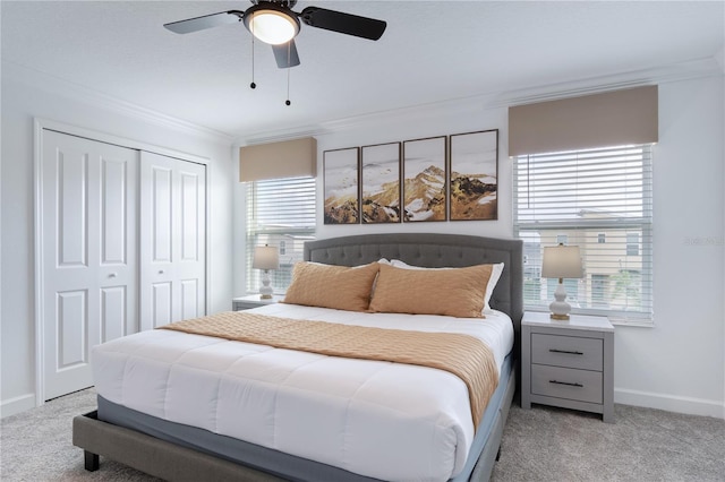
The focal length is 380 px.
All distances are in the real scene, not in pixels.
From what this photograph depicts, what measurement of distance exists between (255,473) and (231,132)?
3860 mm

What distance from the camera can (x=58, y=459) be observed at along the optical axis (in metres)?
2.14

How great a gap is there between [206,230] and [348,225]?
66.2 inches

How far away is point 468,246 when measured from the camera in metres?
3.35

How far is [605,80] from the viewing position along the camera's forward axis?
9.61 ft

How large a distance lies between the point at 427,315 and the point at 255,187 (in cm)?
282

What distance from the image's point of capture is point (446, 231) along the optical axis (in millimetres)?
3553

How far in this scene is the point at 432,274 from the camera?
9.67ft

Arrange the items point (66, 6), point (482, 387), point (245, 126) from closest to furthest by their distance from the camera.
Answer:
point (482, 387), point (66, 6), point (245, 126)

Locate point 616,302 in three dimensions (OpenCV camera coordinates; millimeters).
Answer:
(1985, 482, 2994)

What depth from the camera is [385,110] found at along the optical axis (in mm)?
3697

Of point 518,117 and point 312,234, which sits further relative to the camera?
point 312,234

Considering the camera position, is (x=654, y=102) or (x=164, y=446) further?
(x=654, y=102)

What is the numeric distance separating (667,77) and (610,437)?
2545mm

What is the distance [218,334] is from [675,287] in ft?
10.4

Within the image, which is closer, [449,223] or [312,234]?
[449,223]

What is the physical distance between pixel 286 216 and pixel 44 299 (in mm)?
2275

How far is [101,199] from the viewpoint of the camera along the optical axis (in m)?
3.37

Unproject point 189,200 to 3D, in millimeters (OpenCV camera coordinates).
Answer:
(-1889, -440, 4195)

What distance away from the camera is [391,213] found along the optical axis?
377 cm

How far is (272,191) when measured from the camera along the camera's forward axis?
4.53 meters

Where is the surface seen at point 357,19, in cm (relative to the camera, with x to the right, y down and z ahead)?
(-2, -99, 172)

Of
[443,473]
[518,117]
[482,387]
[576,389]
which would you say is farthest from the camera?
[518,117]
